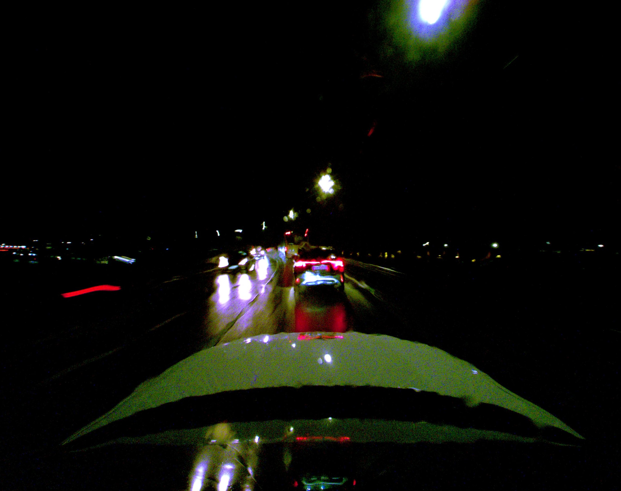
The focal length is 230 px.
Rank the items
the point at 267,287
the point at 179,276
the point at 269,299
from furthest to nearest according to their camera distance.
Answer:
1. the point at 179,276
2. the point at 267,287
3. the point at 269,299

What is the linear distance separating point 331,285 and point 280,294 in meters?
1.69

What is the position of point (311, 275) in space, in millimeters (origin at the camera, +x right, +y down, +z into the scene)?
(-115, 927, 6918)

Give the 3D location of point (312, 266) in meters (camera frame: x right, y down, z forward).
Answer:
(-0.06, 0.67, 6.93)

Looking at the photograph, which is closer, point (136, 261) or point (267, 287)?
point (267, 287)

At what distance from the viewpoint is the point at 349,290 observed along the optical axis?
7.31 meters

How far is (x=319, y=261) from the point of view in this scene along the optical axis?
694cm

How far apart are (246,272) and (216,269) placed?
3.12 m

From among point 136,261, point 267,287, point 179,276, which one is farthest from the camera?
point 136,261

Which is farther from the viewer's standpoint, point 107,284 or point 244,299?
point 244,299

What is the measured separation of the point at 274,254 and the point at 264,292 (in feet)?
164

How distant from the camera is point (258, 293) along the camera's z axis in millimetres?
7713

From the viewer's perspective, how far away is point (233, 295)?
7492 millimetres

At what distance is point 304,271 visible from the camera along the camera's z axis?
695 centimetres

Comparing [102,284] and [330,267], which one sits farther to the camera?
[330,267]

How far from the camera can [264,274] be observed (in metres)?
13.2

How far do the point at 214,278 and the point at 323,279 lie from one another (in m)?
7.39

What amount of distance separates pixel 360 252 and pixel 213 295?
16.3 meters

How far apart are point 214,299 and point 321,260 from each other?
3.29 meters

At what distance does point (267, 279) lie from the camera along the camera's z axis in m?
11.1

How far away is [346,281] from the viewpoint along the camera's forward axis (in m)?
6.98

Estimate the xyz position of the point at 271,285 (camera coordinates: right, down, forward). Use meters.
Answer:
(-1.70, 1.59, 9.00)

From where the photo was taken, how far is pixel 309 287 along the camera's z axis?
683 cm
